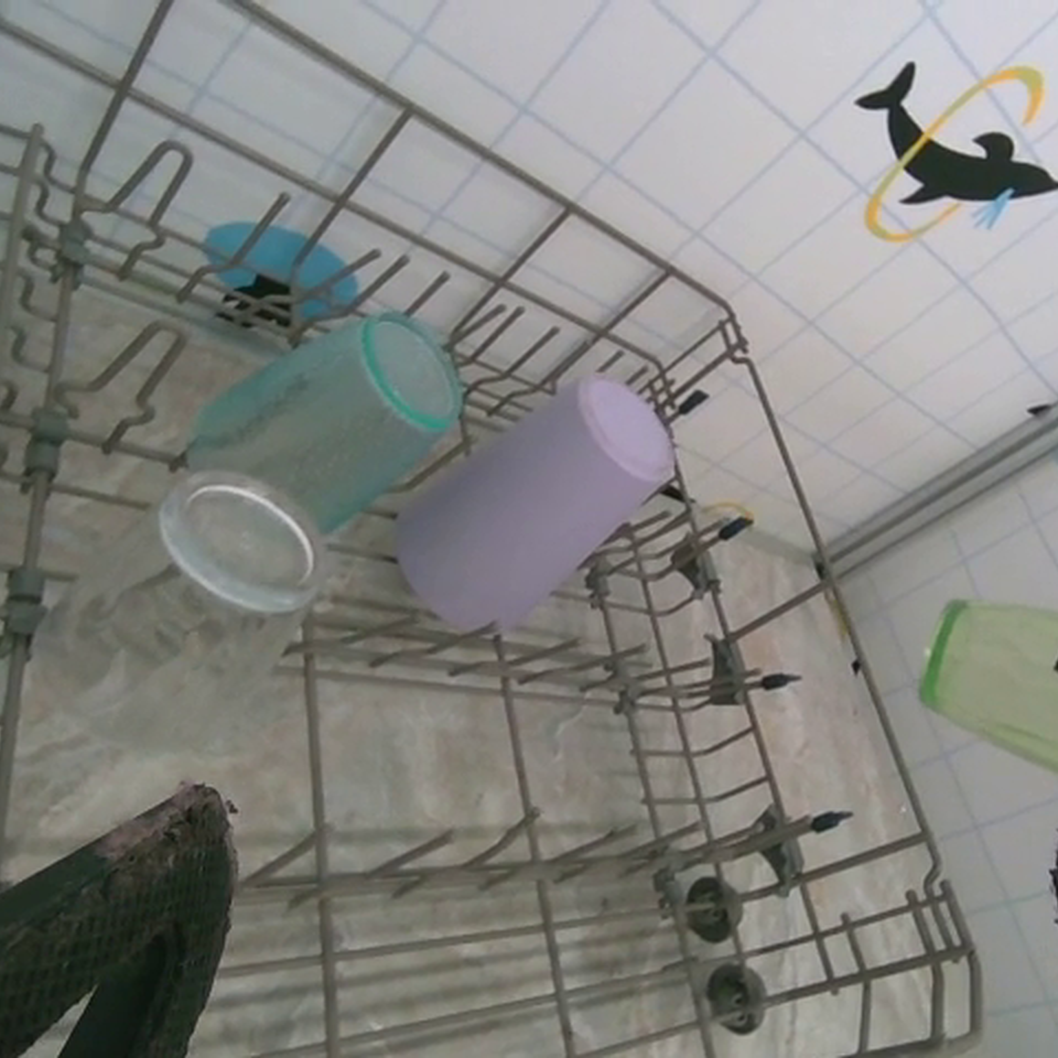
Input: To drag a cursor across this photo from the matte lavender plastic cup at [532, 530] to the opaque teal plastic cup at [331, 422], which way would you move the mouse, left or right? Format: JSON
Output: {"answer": "left"}
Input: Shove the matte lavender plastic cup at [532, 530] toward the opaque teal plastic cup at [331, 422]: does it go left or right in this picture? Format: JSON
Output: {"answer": "left"}
